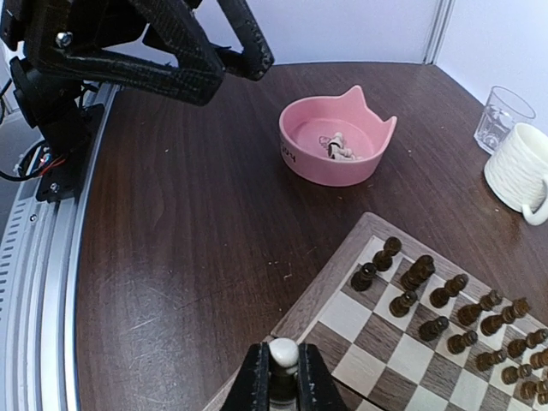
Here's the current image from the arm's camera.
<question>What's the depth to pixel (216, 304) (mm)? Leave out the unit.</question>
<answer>228</answer>
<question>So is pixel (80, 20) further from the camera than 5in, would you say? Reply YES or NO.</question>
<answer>NO</answer>
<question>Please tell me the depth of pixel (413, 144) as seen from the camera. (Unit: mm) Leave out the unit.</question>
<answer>371</answer>
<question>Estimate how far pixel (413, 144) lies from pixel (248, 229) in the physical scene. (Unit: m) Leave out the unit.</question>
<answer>0.259</answer>
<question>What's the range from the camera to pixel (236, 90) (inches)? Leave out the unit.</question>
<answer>17.2</answer>
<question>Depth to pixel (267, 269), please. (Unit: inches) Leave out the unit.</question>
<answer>9.9</answer>
